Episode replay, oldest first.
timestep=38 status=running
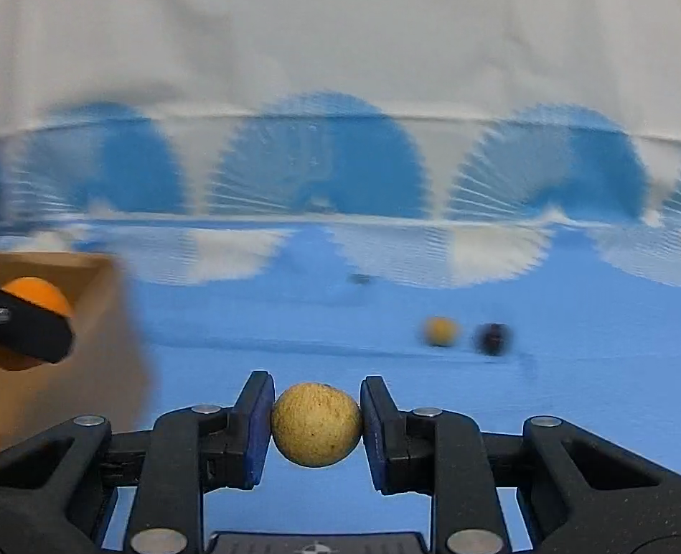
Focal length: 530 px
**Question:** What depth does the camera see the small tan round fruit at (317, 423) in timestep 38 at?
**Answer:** 12.2 centimeters.

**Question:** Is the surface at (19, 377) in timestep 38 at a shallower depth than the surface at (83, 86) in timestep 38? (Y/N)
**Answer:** Y.

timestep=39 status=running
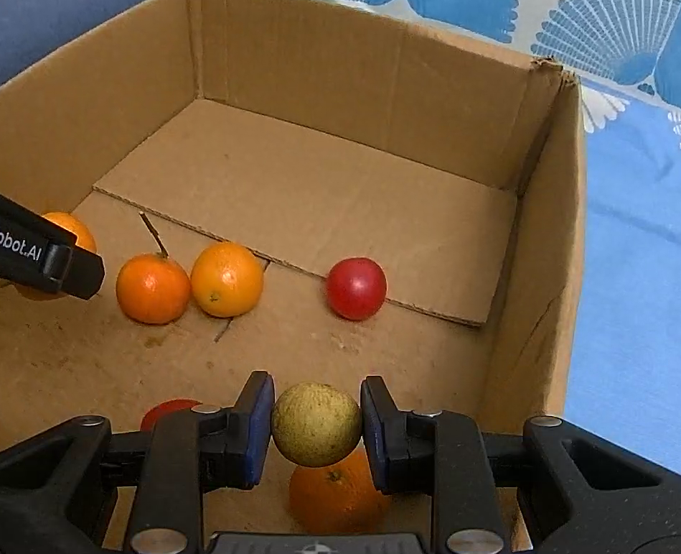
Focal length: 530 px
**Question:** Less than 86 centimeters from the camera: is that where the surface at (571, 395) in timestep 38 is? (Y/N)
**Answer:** Y.

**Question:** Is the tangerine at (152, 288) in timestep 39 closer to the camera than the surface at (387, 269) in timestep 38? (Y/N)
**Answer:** Y.

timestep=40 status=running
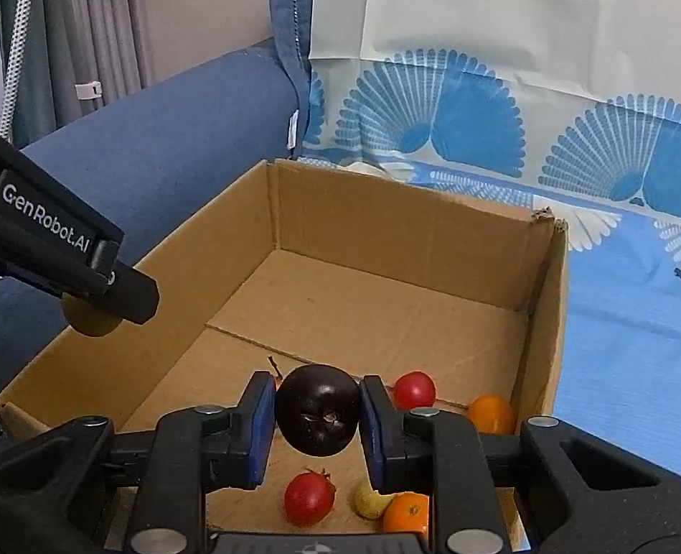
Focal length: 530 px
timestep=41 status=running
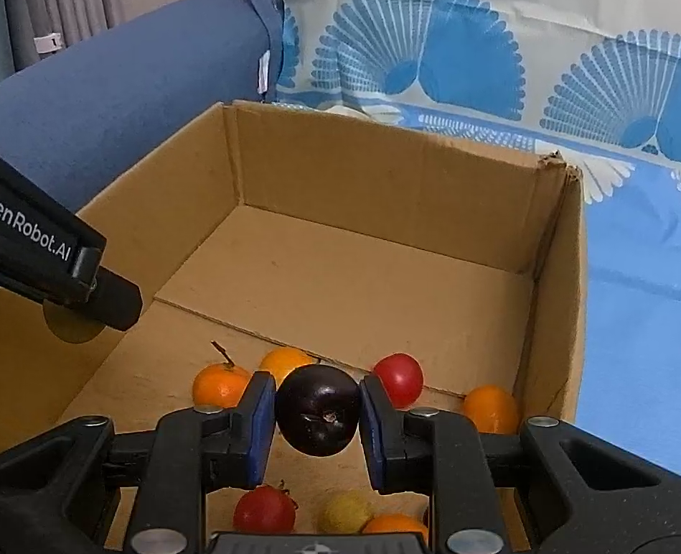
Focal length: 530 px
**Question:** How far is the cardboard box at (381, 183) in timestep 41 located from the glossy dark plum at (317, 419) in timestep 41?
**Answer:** 30.2 centimeters.

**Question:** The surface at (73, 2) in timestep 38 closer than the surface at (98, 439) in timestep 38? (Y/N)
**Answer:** N.

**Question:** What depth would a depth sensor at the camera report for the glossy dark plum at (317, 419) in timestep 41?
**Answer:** 12.8 centimeters.

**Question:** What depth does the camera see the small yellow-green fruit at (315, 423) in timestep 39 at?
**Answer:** 12.3 centimeters.

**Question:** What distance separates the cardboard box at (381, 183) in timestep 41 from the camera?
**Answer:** 40.9 centimeters.

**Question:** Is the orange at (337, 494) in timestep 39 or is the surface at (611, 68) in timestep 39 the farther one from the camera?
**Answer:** The surface at (611, 68) in timestep 39.

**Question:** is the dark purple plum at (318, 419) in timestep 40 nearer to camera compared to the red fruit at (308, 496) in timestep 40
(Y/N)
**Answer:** Y.

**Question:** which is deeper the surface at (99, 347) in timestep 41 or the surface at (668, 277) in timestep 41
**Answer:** The surface at (668, 277) in timestep 41.

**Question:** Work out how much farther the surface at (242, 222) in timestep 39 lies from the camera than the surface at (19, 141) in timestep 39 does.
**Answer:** 6.9 centimeters.

